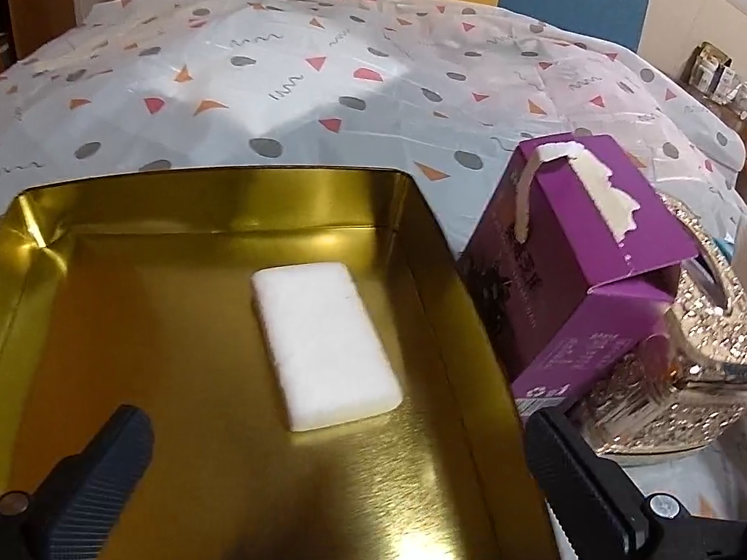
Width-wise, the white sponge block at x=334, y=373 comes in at 54 millimetres.
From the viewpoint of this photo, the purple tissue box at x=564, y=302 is 165 millimetres away.
